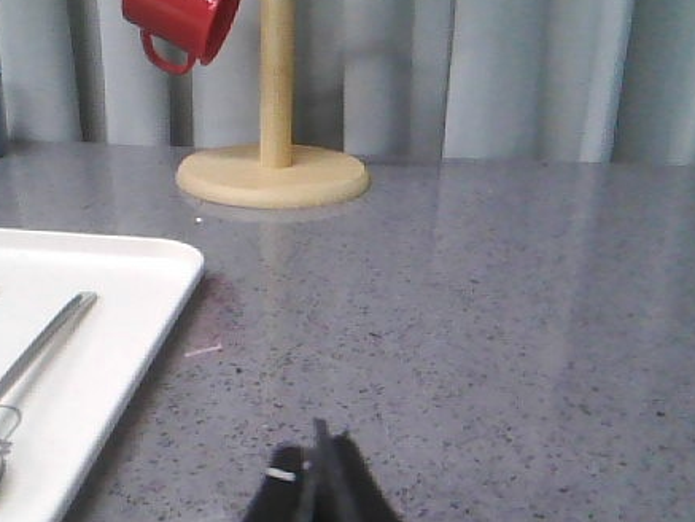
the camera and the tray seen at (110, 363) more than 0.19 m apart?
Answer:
yes
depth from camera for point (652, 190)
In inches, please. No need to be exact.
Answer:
Close to 25 in.
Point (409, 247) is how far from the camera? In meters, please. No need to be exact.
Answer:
Point (409, 247) sits about 0.48 m away.
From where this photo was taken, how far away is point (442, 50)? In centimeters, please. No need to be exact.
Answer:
It's roughly 67 cm from the lens.
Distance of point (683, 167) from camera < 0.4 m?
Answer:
no
